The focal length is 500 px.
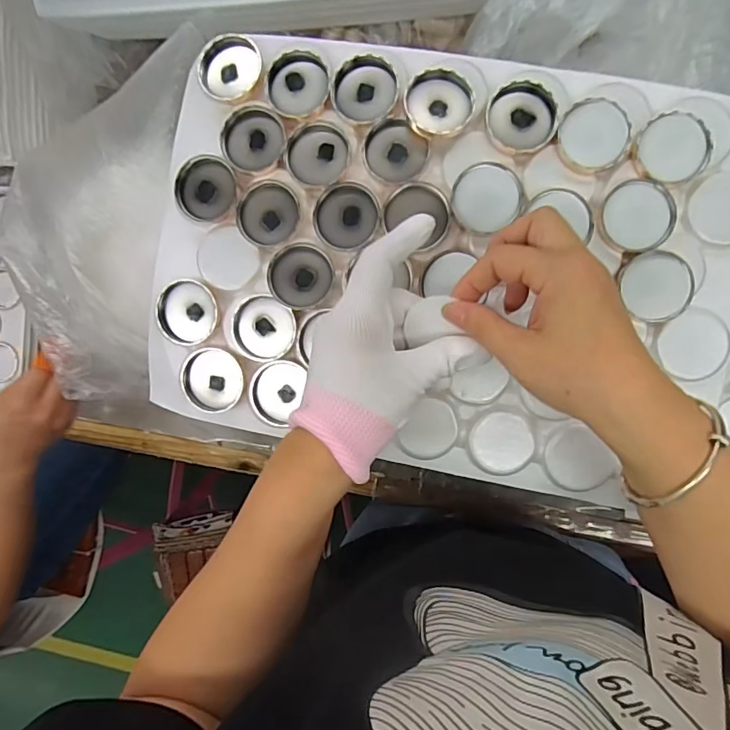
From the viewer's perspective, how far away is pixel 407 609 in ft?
0.856

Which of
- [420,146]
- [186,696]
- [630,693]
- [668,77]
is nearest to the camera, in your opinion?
[630,693]

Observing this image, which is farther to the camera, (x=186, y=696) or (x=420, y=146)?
(x=420, y=146)

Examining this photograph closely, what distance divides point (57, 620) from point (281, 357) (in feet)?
2.916

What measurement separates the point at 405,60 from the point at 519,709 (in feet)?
1.278

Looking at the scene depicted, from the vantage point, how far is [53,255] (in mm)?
503

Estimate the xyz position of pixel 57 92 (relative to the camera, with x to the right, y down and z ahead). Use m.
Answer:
(-0.369, -0.328, 0.596)

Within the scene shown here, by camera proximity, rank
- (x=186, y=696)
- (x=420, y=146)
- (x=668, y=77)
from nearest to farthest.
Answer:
(x=186, y=696), (x=420, y=146), (x=668, y=77)

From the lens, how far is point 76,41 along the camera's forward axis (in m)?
0.546

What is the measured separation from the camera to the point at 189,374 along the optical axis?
0.389 metres

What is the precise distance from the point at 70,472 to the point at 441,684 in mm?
722

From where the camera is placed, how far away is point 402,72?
1.155ft

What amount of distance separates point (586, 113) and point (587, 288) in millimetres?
176

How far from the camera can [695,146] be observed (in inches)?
13.09

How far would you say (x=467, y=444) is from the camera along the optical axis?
1.211 feet

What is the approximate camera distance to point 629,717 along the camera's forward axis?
190 millimetres

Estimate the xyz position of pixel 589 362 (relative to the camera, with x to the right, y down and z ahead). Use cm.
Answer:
(10.5, -0.1, 23.2)

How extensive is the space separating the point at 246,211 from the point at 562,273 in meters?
0.236

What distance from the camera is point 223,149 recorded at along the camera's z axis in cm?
36.7

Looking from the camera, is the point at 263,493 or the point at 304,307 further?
the point at 304,307

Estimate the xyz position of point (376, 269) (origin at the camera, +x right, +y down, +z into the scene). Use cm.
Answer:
(0.7, -5.4, 27.8)

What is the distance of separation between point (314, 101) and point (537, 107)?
15.9 centimetres
